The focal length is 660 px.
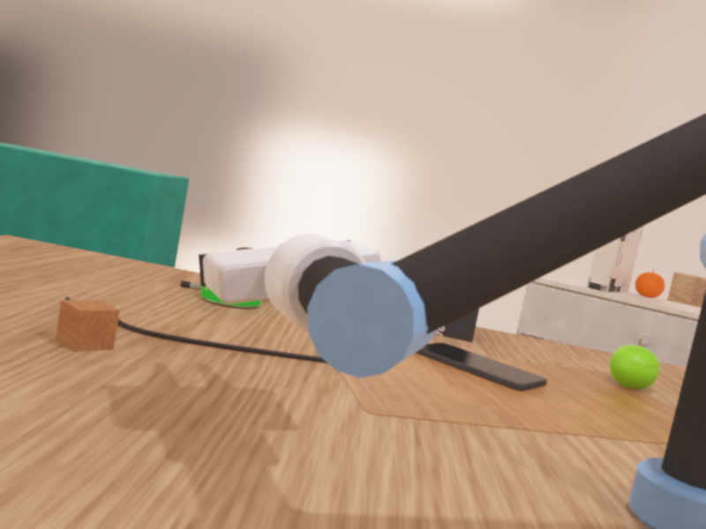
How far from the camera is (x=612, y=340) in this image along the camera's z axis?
66.33 inches

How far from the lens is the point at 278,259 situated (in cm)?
41.0

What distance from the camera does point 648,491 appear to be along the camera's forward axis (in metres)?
0.438

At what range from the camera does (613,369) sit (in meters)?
0.841

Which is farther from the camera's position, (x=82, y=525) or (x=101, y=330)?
(x=101, y=330)

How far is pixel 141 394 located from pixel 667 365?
885mm

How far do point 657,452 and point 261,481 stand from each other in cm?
39.3

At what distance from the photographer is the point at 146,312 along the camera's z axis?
767 mm

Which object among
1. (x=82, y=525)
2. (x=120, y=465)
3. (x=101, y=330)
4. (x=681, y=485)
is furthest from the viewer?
(x=101, y=330)

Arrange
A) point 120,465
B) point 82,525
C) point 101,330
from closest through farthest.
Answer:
point 82,525, point 120,465, point 101,330

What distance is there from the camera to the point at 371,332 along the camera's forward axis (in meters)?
0.306

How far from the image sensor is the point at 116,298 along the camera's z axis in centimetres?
80.9

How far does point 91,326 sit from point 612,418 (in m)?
0.526

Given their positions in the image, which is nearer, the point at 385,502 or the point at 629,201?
the point at 629,201

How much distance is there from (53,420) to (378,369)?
24.7 cm

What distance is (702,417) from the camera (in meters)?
0.427

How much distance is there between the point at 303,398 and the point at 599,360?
0.608 metres

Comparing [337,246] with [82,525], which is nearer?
[82,525]

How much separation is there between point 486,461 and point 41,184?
5.122ft

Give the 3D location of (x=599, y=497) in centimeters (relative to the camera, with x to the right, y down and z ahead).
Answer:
(17.8, 16.8, 47.2)

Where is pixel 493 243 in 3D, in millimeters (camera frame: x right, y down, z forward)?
(70, -10, 327)

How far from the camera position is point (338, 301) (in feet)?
1.021

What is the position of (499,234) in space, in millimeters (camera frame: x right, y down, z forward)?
(73, -15, 329)
